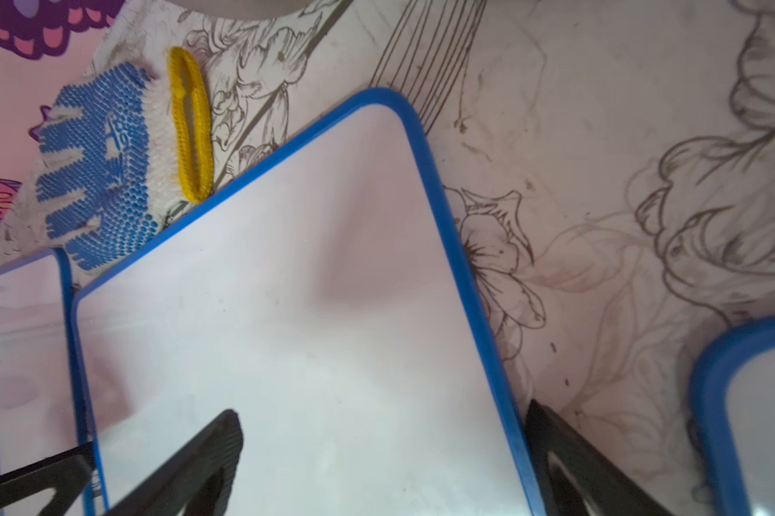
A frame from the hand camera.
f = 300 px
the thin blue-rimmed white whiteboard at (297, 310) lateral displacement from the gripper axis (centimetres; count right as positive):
-4.1
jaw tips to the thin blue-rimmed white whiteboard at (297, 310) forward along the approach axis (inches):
2.0
